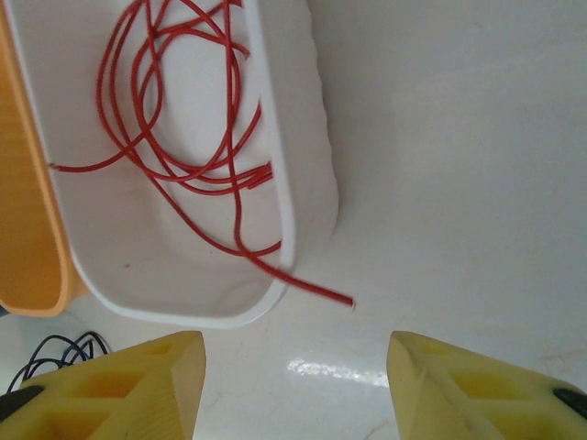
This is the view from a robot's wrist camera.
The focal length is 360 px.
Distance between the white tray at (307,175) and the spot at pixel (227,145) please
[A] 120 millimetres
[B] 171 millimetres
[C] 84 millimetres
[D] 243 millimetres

[C] 84 millimetres

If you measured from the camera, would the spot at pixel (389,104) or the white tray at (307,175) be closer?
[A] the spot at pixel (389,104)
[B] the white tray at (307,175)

[B] the white tray at (307,175)

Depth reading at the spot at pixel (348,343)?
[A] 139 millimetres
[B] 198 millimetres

[B] 198 millimetres

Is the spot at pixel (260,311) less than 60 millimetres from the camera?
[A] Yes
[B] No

[B] No

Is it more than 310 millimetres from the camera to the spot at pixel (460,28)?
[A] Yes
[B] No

[B] No

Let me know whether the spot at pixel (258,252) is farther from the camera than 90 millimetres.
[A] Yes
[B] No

[A] Yes

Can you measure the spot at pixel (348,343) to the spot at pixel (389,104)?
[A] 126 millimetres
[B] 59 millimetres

[A] 126 millimetres

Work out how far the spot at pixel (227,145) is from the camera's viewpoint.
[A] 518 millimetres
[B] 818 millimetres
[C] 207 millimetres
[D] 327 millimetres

[C] 207 millimetres

